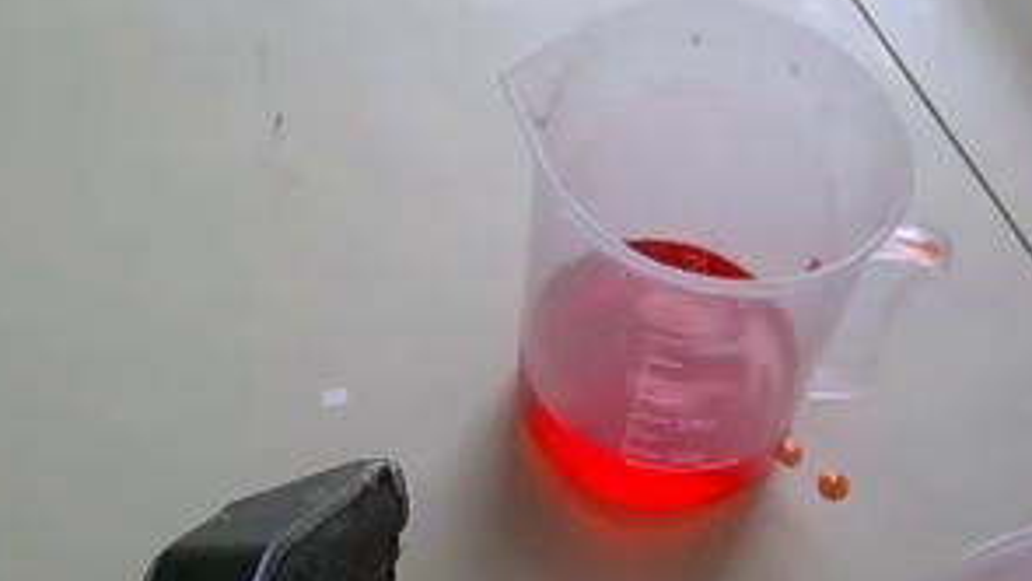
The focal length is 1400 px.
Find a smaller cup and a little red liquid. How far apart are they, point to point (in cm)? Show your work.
Smaller cup: pixel (725, 173), depth ≈ 30.0 cm
Little red liquid: pixel (655, 386), depth ≈ 27.3 cm
Gap across the image ≈ 4.9 cm
Depth gap = 30.0 - 27.3 = 2.7 cm
Distance = sqrt(gap across the image^2 + depth gap^2) = sqrt(4.9^2 + 2.7^2) = 5.6 cm
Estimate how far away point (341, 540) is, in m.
0.087
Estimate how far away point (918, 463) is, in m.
0.335
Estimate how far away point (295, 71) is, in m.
0.365
